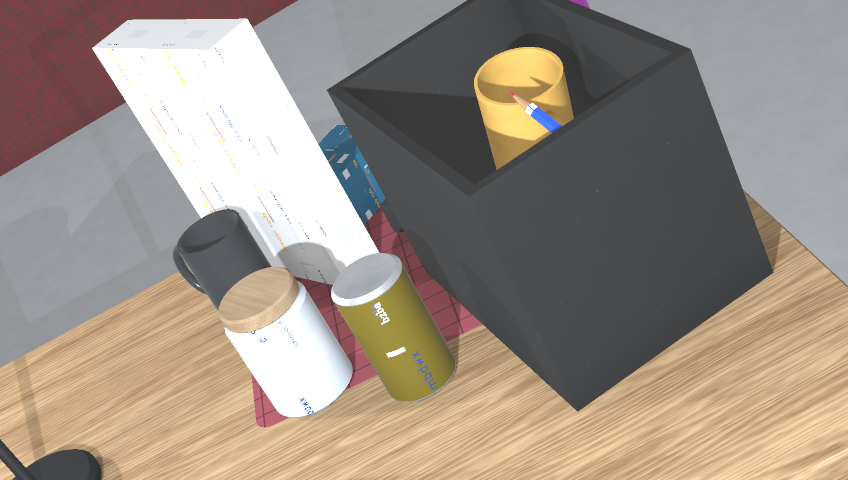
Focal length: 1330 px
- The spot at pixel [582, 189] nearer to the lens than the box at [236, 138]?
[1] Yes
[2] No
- [1]
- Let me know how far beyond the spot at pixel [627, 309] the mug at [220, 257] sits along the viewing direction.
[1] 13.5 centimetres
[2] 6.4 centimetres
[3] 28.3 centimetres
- [3]
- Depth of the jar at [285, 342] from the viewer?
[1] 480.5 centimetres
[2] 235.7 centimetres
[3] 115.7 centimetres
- [3]
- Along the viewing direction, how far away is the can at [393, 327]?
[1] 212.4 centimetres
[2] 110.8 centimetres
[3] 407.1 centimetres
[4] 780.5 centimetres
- [2]
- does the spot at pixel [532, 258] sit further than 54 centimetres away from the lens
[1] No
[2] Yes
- [2]
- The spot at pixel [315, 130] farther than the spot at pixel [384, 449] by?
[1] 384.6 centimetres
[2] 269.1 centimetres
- [2]
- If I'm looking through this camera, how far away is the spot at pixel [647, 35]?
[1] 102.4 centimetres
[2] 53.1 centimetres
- [1]
